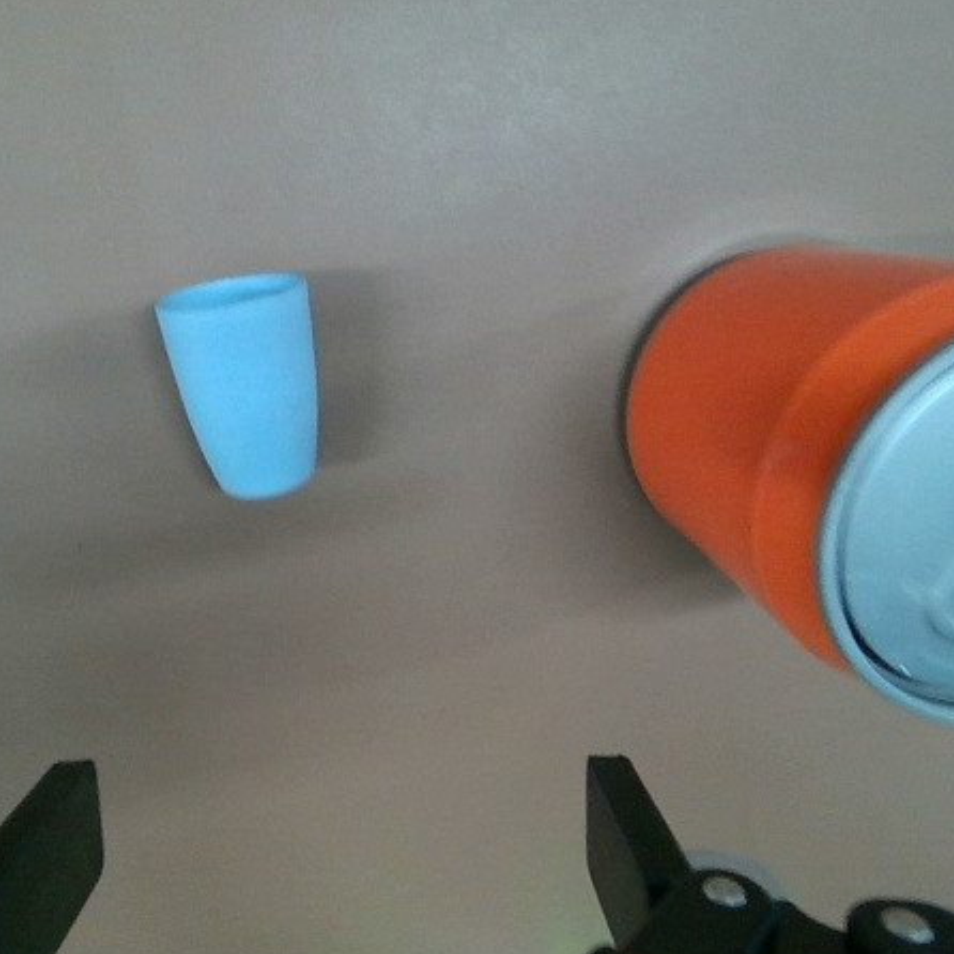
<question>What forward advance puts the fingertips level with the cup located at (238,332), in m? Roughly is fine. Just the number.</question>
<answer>0.25</answer>
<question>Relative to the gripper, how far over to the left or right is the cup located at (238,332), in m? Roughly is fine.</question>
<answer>0.06 left</answer>
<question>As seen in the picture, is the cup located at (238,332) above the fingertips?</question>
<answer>yes</answer>
